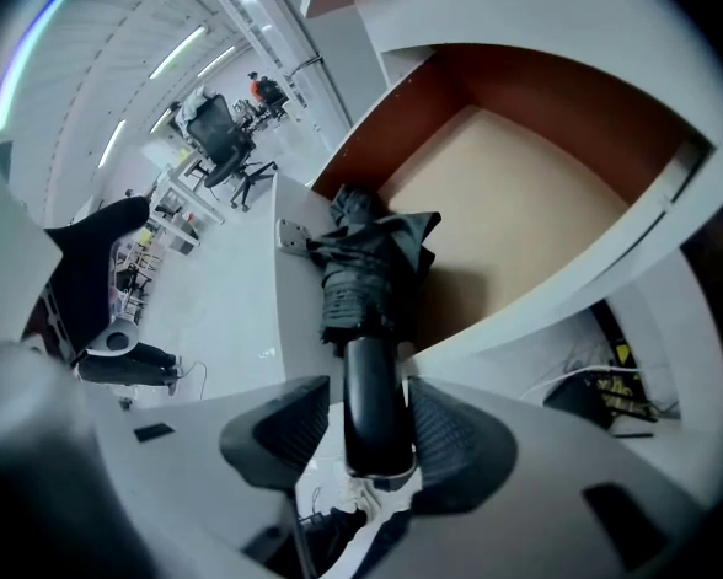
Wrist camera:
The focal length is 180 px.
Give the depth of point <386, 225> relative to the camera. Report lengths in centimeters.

14.7 cm

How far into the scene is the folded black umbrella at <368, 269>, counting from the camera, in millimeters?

135 mm

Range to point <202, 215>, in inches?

88.3 in

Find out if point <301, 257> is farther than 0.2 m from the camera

no

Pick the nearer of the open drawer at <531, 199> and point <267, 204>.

the open drawer at <531, 199>

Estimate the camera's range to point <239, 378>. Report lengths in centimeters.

87.1 cm

